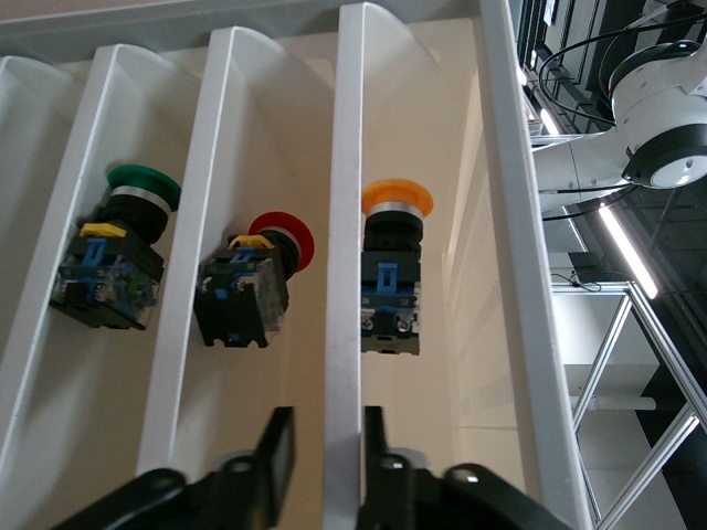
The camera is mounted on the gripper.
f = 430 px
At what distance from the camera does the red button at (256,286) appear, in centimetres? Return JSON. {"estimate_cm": 17.7}
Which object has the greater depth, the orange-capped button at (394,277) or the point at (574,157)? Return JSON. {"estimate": "point at (574,157)"}
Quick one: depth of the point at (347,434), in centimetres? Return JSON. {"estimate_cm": 13.4}
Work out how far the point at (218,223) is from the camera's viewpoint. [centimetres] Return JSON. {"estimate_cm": 19.4}
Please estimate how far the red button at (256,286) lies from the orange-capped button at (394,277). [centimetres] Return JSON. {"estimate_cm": 5.8}
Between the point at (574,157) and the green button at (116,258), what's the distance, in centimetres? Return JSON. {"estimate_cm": 65.3}
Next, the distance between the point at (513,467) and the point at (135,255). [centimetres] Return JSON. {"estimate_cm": 18.5}
